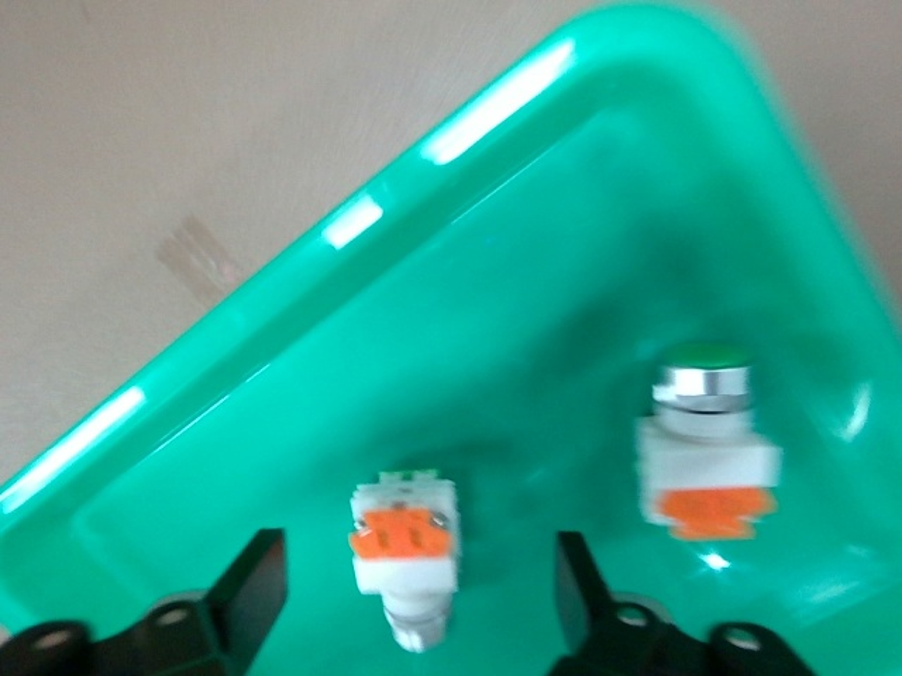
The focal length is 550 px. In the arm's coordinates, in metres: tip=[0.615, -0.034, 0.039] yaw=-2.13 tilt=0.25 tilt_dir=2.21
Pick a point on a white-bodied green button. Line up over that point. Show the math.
White-bodied green button: pixel (406, 541)
Where the gripper would land: (433, 493)
Gap right in the picture ~ -0.009 m
Gap up in the picture ~ -0.013 m
Picture right, in the arm's axes = (cos(yaw), sin(yaw)) = (cos(-2.13), sin(-2.13)) = (-0.531, -0.848)
Picture up, in the arm's axes = (-sin(yaw), cos(yaw)) = (0.848, -0.531)
Move = gap right * picture right + gap up * picture up = -0.009 * (-0.531, -0.848) + (-0.013) * (0.848, -0.531) = (-0.006, 0.015) m
Target = tip + move = (0.615, -0.034) + (-0.006, 0.015) = (0.609, -0.019) m
Length of the move = sqrt((-0.006)**2 + 0.015**2) = 0.016 m
Lined up to begin with (within 0.02 m)? 0.016 < 0.02, so yes
